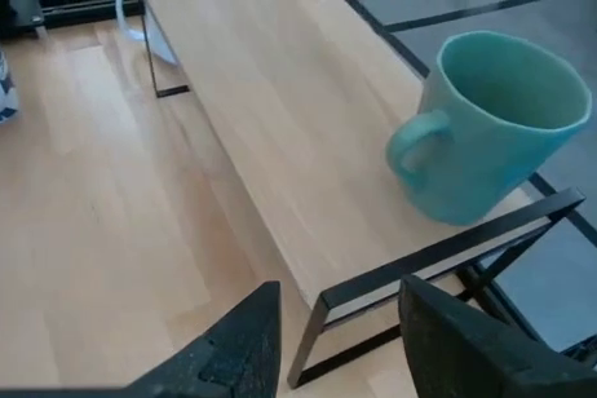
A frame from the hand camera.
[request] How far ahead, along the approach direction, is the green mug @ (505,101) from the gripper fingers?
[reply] The green mug @ (505,101) is 7.1 inches ahead.
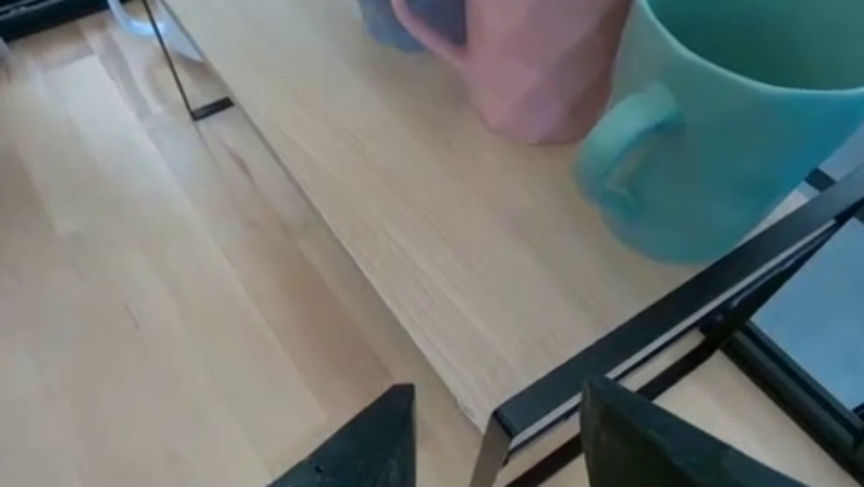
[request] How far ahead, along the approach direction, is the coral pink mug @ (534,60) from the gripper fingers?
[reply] The coral pink mug @ (534,60) is 6.5 inches ahead.
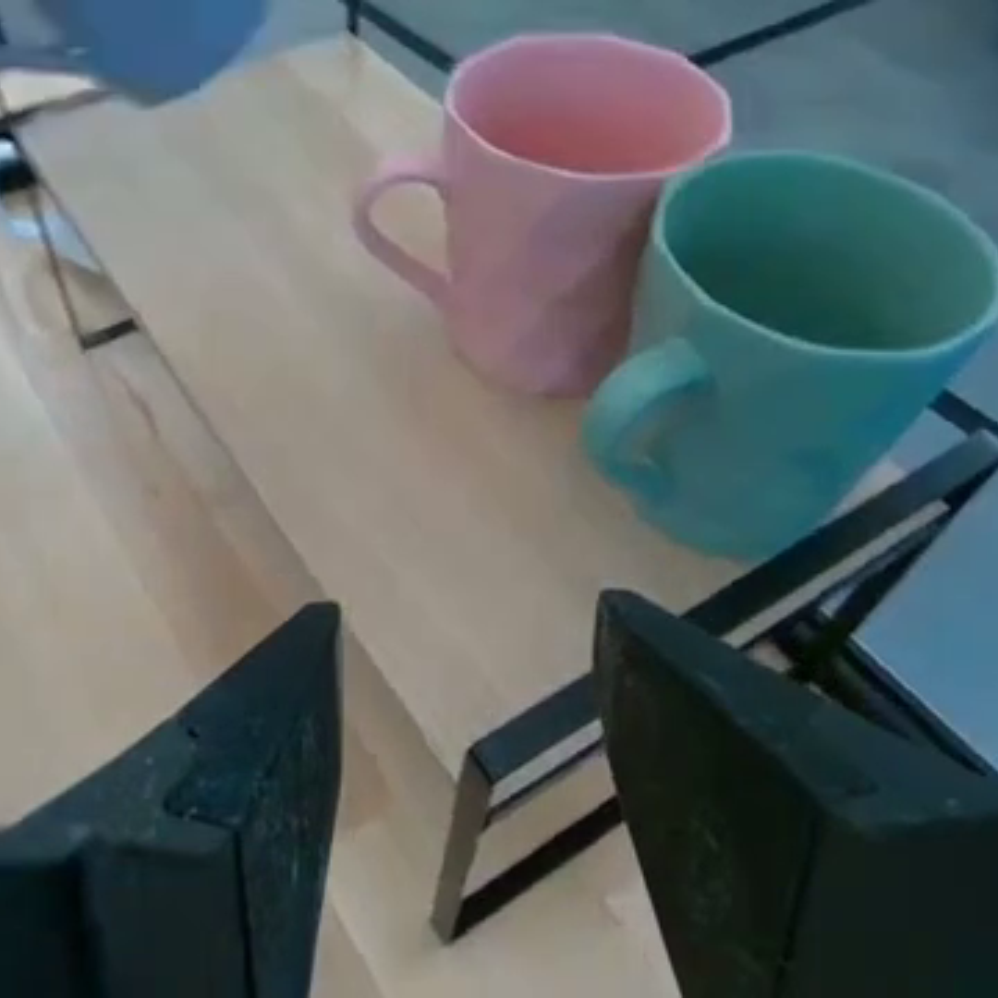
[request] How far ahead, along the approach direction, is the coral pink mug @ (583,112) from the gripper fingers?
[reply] The coral pink mug @ (583,112) is 9.3 inches ahead.
